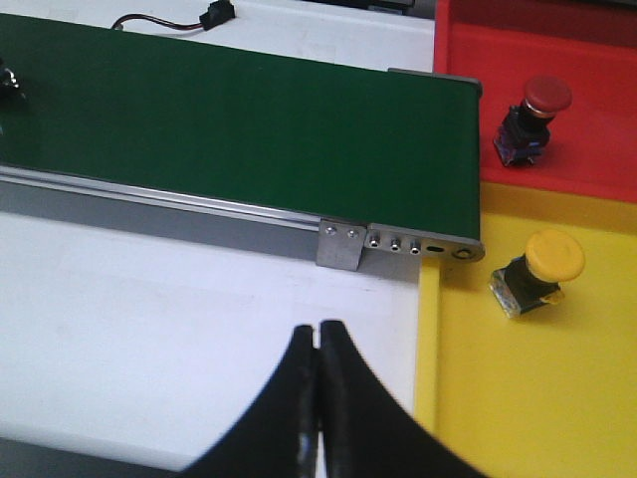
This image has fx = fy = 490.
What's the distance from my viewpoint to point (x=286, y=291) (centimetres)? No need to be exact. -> 38 centimeters.
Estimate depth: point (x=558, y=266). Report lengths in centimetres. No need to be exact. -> 32 centimeters.
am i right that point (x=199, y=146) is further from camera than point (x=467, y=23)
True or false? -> False.
